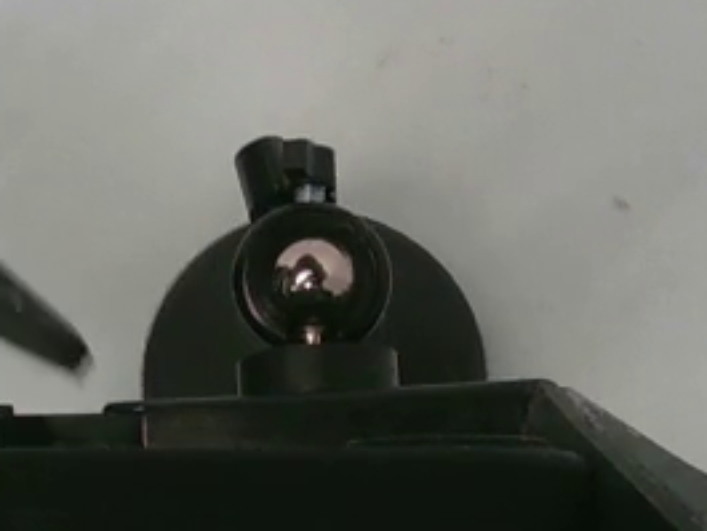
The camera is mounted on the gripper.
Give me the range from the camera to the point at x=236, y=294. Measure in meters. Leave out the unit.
0.184
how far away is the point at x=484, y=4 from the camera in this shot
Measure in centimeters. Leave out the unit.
41.1
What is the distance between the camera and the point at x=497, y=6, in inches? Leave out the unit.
16.1
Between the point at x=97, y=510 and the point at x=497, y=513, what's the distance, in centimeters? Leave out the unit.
4.2
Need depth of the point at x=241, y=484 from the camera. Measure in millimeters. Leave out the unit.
108
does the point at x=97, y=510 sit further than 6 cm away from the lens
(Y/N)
Y.
